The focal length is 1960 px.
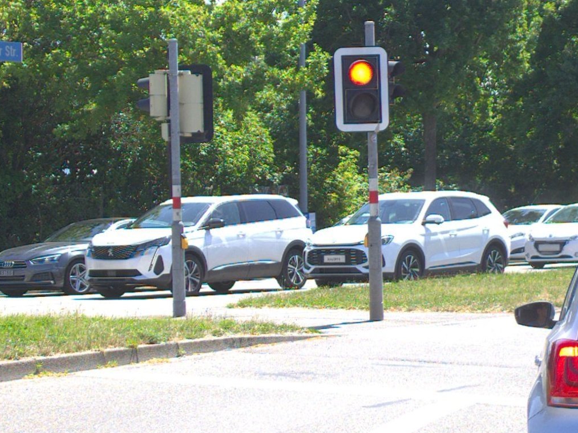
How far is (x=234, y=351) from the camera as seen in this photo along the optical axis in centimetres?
1902

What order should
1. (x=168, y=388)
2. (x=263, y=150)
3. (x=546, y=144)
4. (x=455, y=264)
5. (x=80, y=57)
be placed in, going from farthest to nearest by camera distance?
(x=546, y=144)
(x=263, y=150)
(x=80, y=57)
(x=455, y=264)
(x=168, y=388)

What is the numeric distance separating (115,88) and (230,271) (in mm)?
10203

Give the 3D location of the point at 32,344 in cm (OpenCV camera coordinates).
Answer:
(-226, 112, 1726)

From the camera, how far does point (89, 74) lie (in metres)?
41.1

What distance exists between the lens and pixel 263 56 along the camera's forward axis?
42479mm

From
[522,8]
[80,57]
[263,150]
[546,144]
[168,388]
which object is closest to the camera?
[168,388]

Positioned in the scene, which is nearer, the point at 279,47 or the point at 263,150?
the point at 279,47

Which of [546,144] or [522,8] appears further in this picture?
[546,144]

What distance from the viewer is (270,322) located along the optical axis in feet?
76.8

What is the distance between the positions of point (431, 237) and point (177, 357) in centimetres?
1404

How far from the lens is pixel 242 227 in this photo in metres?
32.2

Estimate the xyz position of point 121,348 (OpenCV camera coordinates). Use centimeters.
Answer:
(-150, 118, 1763)

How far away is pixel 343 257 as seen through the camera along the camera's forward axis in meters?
31.6

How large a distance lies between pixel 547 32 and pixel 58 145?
1257 centimetres

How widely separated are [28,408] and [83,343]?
2.91 meters

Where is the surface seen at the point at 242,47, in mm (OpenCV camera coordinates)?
(-1012, -3660, 42627)

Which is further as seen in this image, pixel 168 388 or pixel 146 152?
pixel 146 152

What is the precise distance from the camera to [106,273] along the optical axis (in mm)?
31768

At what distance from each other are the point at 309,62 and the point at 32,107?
25.6 ft

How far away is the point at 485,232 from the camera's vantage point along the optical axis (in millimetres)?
33101

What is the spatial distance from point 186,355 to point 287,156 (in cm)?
3489

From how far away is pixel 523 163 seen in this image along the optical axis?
6360 cm
